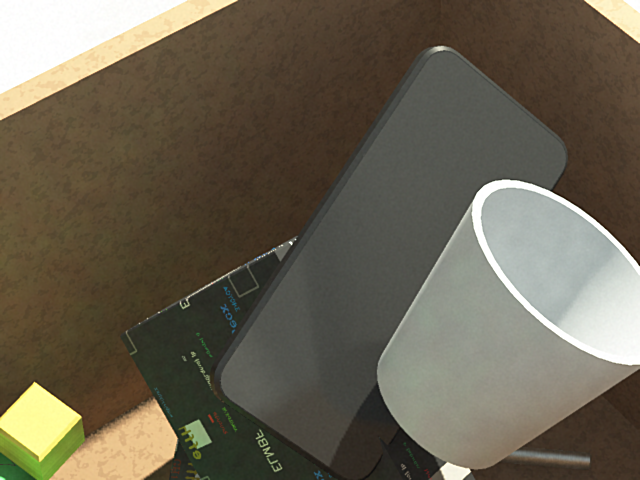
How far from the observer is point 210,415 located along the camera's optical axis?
0.638m

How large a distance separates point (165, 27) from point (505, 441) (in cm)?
20.7

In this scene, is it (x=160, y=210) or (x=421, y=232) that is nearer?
(x=421, y=232)

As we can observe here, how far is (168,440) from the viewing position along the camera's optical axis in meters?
0.757

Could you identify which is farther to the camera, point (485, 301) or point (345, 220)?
point (345, 220)

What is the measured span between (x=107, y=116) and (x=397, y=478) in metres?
0.178

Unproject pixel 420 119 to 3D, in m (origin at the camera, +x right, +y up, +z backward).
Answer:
(0.037, 0.044, -0.592)

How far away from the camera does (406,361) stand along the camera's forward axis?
0.552m

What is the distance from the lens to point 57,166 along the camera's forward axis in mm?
626

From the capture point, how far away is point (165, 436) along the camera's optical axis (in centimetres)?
75.8

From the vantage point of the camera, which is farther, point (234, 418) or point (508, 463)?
point (508, 463)

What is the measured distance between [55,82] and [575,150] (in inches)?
8.83

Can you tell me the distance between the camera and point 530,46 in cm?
67.5

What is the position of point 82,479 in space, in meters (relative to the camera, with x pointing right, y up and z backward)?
(-0.110, -0.111, -0.744)

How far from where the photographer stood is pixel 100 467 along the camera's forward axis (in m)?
0.748

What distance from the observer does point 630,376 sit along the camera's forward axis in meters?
0.739

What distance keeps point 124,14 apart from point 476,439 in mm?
480
